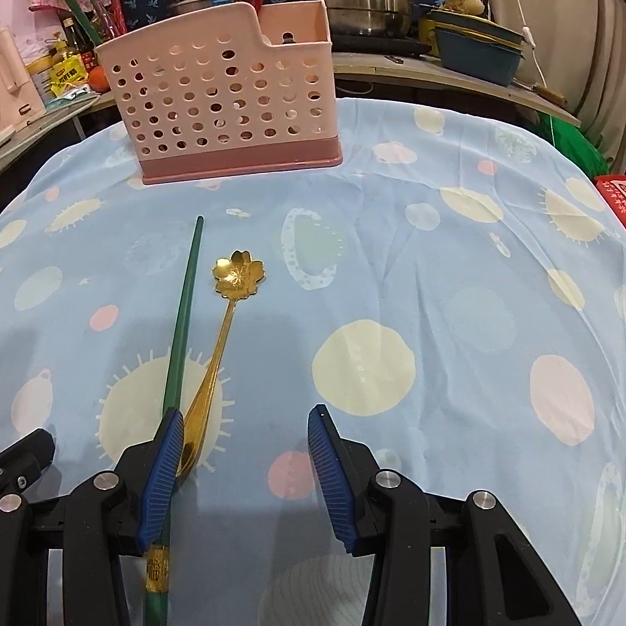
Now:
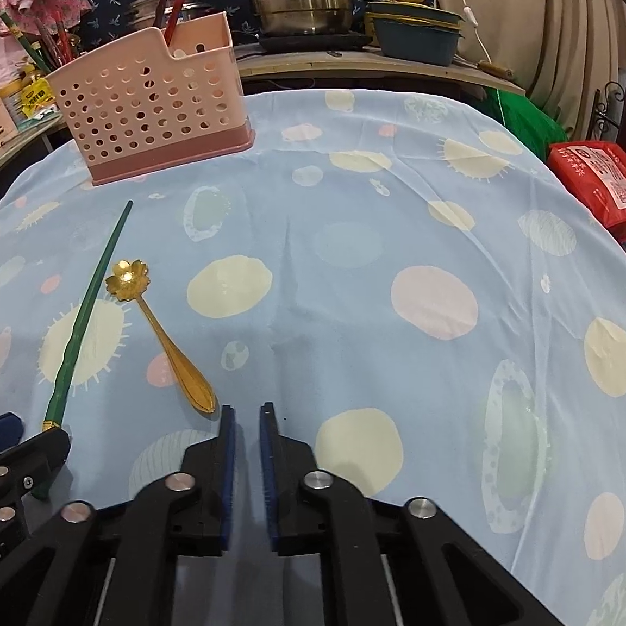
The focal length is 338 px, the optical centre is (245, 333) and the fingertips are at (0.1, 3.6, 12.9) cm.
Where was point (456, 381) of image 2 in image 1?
[577, 488]
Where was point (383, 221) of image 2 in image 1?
[512, 293]
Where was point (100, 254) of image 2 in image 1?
[178, 287]
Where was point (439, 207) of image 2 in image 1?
[556, 279]
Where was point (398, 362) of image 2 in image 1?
[538, 472]
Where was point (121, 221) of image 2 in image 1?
[196, 243]
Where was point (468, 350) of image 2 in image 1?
[586, 454]
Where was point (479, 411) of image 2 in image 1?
[589, 518]
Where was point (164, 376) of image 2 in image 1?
[292, 486]
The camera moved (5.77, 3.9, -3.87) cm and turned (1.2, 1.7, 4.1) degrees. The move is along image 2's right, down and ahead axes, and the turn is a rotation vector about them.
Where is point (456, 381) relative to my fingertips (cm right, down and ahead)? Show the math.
In image 1: (577, 488)
Lens distortion: too large to triangulate
Estimated depth ≈ 12.0 cm
Right of the camera ≈ 8.8 cm
Down from the camera ≈ 2.0 cm
From the fingertips = (right, down, depth) − fingertips = (8.8, 2.0, 12.0) − (0.1, 3.6, 12.9) = (8.7, -1.6, -0.9) cm
Between the fingers? no
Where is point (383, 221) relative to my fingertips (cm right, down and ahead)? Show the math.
In image 1: (512, 293)
Lens distortion: too large to triangulate
Estimated depth ≈ 18.7 cm
Right of the camera ≈ 8.5 cm
Down from the camera ≈ -6.9 cm
From the fingertips = (right, down, depth) − fingertips = (8.5, -6.9, 18.7) − (0.1, 3.6, 12.9) = (8.4, -10.5, 5.8) cm
Between the fingers? no
